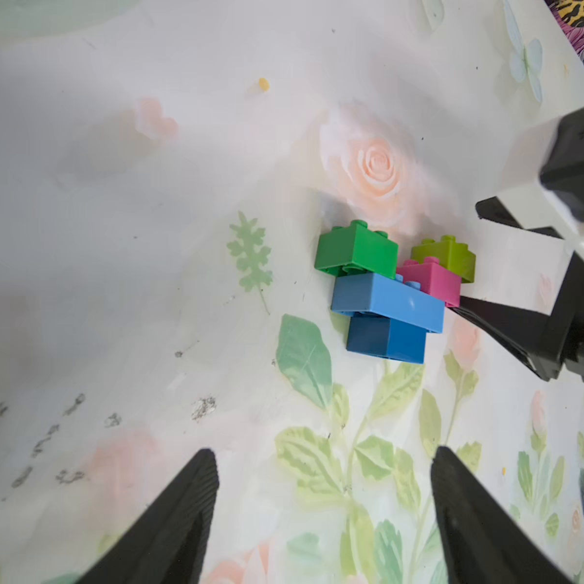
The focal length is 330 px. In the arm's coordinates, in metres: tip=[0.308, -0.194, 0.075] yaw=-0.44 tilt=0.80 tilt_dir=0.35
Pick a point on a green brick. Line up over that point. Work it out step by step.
Green brick: at (355, 250)
Where the gripper would land: (236, 406)
Offset right in the image: about 0.052 m
Offset up in the image: about 0.071 m
Image right, in the arm's axes = (cos(yaw), sin(yaw)) = (cos(-0.44), sin(-0.44)) = (0.905, -0.426)
Image up, in the arm's axes = (-sin(yaw), cos(yaw)) = (0.426, 0.905)
Move = offset right * image right + offset up * image up = 0.052 * (0.905, -0.426) + 0.071 * (0.426, 0.905) = (0.077, 0.042) m
New position = tip + move = (0.308, -0.194) + (0.077, 0.042) = (0.385, -0.152) m
Distance to move = sqrt(0.077^2 + 0.042^2) = 0.088 m
Already lined up (within 0.02 m)? 0.088 >= 0.02, so no
